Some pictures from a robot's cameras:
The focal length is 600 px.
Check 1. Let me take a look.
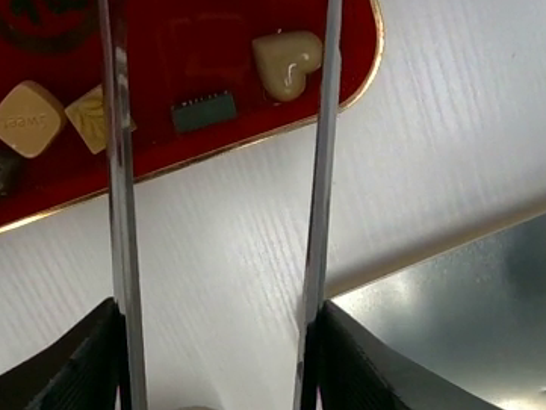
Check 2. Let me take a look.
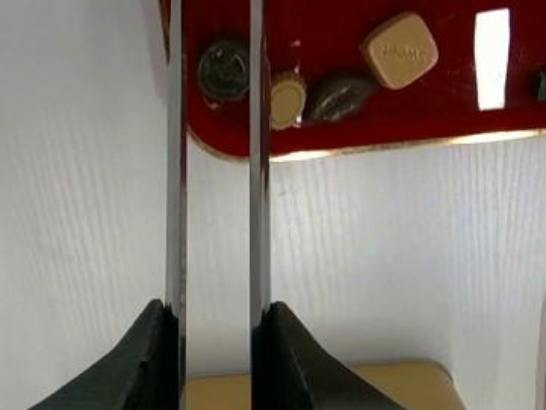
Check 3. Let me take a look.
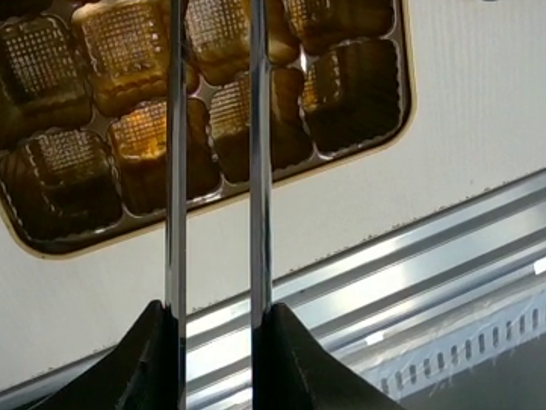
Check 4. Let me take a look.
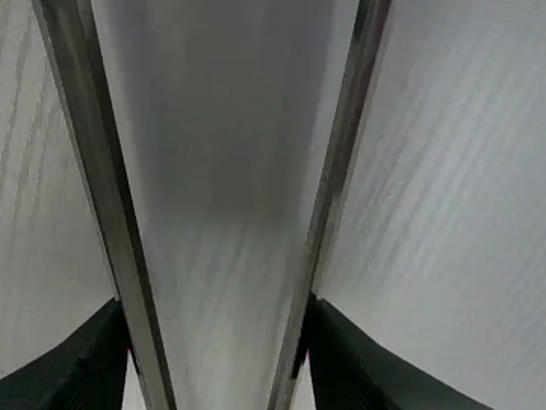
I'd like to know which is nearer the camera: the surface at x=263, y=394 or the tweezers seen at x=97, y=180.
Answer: The tweezers seen at x=97, y=180
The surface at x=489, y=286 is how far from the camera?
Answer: Approx. 157 mm
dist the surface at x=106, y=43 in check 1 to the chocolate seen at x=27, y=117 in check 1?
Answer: Approx. 43 mm
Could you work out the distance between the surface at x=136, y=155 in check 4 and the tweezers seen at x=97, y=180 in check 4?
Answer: Approx. 11 mm
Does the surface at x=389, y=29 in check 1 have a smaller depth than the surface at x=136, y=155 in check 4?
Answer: No
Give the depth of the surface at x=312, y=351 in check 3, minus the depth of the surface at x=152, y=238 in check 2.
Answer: -174 mm
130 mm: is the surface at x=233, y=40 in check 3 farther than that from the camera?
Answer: Yes
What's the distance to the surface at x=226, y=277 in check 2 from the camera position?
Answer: Approx. 290 mm
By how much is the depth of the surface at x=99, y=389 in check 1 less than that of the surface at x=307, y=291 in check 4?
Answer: 52 mm
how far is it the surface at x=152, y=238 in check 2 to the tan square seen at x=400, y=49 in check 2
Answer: Approx. 139 mm
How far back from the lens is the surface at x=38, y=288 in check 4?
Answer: Approx. 150 mm
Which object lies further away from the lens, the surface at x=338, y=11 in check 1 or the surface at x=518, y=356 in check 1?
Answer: The surface at x=518, y=356 in check 1
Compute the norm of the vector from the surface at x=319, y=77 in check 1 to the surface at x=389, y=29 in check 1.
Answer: Approx. 35 mm
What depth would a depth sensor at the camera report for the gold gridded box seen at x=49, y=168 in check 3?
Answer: Approx. 234 mm
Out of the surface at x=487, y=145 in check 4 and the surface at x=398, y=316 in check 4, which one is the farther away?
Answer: The surface at x=398, y=316 in check 4
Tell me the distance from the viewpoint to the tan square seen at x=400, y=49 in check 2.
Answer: Approx. 247 mm
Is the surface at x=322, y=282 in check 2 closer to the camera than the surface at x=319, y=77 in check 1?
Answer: No
